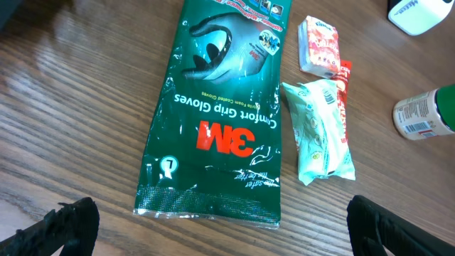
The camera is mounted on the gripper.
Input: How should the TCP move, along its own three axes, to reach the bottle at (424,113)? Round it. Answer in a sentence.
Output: It's 27 centimetres to the right, 5 centimetres down and 22 centimetres forward in the gripper's frame.
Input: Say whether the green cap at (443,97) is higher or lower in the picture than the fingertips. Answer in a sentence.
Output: The green cap at (443,97) is higher in the picture.
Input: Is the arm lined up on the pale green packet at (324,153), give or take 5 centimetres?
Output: no
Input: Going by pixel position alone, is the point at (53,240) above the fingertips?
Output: No.
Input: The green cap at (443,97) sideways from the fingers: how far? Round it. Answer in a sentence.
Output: Measured sideways from the fingers, the position of the green cap at (443,97) is 28 centimetres to the right.
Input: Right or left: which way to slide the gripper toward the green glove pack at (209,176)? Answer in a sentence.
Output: The side of the gripper that the green glove pack at (209,176) is on is the left.
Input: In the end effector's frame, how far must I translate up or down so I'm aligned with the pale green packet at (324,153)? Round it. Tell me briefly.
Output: Go 6 centimetres down.
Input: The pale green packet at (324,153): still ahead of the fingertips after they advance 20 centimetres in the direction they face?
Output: no
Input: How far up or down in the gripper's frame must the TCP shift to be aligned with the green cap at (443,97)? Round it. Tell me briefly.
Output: Move the gripper 2 centimetres down.
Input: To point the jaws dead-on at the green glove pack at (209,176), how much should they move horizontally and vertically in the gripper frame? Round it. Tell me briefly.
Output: It's 2 centimetres to the left and 6 centimetres down.
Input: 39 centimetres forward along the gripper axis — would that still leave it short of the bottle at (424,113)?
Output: no
